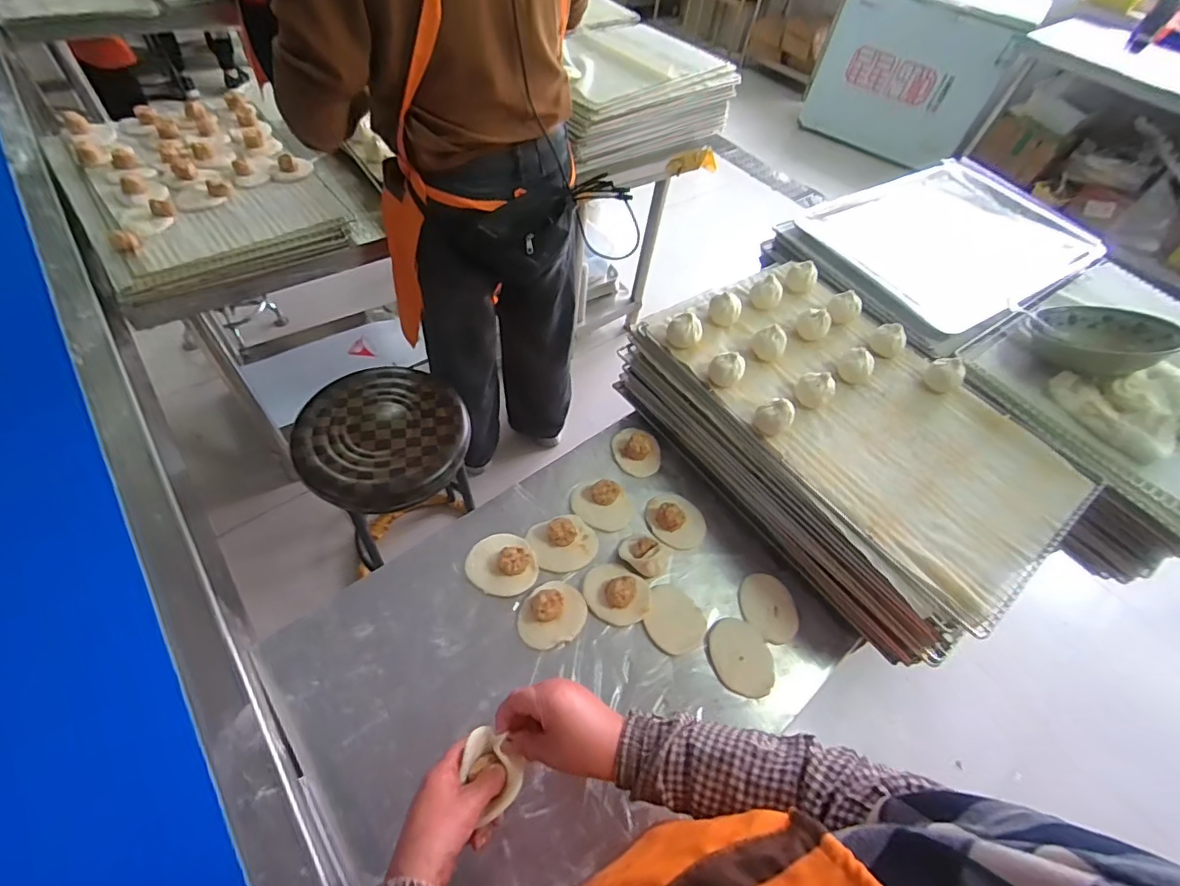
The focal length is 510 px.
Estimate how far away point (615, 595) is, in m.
0.68
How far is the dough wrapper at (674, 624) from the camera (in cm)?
69.7
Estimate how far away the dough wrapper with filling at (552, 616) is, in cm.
67.0
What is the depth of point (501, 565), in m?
0.68
